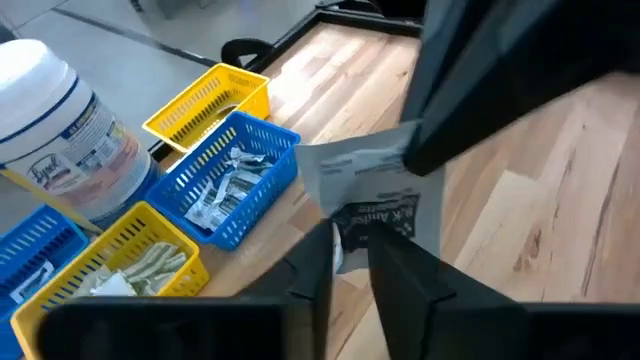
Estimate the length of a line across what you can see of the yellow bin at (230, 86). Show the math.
Physical span ≈ 18.0 cm
Opposite edges: (149, 131), (268, 79)
Span in the image = sqrt((268 - 149)^2 + (131 - 79)^2) = 130 px
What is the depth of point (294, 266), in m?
0.071
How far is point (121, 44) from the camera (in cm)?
287.6
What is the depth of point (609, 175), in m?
0.316
